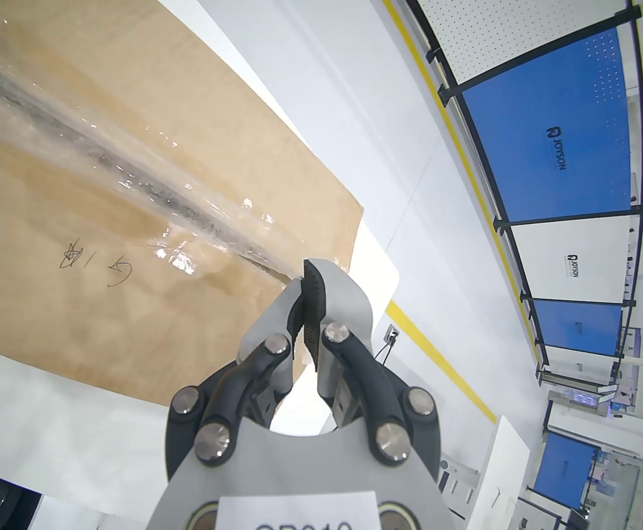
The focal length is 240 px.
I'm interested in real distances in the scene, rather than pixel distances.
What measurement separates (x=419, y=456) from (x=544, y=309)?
4513 millimetres

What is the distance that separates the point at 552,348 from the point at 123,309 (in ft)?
18.409

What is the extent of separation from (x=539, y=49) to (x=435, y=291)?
1739 mm

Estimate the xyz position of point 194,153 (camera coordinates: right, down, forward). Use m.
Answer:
(-0.081, -0.075, 0.160)

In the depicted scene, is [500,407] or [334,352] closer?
[334,352]

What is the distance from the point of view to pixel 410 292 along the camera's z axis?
149.6 centimetres

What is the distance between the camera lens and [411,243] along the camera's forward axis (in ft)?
4.984

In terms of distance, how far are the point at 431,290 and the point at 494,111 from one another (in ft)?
5.073

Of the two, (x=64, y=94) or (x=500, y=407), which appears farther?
(x=500, y=407)

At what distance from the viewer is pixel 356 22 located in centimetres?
128.2

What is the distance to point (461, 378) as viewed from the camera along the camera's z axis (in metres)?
1.919

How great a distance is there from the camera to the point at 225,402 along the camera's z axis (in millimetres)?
64

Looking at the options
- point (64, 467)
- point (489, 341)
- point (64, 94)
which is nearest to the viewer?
point (64, 94)

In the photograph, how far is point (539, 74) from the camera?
1452 millimetres

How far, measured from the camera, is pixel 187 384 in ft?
0.563

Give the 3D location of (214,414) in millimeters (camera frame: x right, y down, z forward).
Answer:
(-26, 38, 62)

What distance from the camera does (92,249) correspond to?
139 millimetres

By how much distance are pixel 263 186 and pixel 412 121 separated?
71.98 inches

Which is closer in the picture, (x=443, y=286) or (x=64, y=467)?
(x=64, y=467)

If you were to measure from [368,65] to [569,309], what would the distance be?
12.568ft

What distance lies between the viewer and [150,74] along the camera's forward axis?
14.7cm

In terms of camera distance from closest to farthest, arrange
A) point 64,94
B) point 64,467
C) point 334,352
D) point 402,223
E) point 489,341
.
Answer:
point 334,352 → point 64,94 → point 64,467 → point 402,223 → point 489,341

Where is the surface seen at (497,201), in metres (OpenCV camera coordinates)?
(1.892, -0.653, 2.403)
